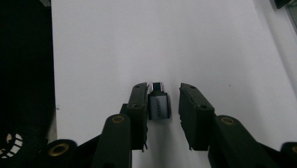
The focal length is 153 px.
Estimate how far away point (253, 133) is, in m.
0.11
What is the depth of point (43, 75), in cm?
15.2
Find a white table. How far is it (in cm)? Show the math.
Location: (175, 42)
Edges: (55, 84), (290, 84)
Size in pixels = 290 - 55 = 235 px
Real size ≈ 17.9 cm
Distance from the camera = focal length · real size / size in pixels = 153 · 17.9 / 235 = 11.7 cm
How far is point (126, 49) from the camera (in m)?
0.12
